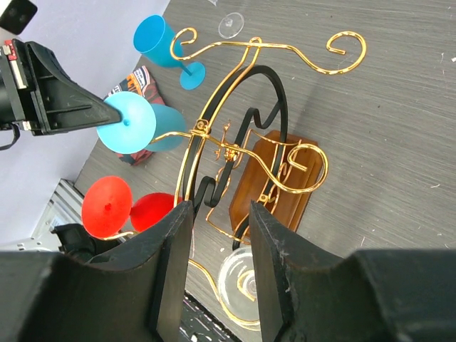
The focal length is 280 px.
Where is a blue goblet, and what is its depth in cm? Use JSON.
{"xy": [154, 35], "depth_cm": 59.5}
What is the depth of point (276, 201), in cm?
51.4
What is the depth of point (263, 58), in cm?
61.2
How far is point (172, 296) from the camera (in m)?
0.092
